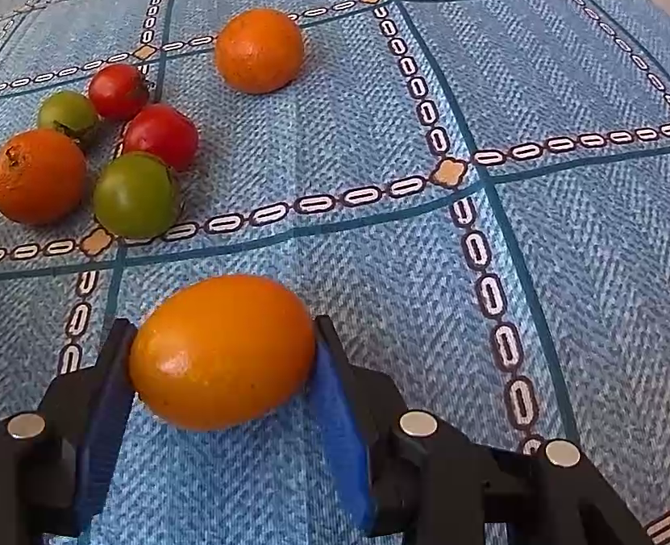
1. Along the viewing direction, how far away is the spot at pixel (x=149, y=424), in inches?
4.9 inches
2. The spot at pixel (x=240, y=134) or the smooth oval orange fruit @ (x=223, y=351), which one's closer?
the smooth oval orange fruit @ (x=223, y=351)
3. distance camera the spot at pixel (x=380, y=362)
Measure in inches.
5.2 inches
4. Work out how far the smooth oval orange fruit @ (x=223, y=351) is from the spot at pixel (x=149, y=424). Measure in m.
0.045 meters
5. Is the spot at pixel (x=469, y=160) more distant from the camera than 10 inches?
nope
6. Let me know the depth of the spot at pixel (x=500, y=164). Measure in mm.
163 millimeters
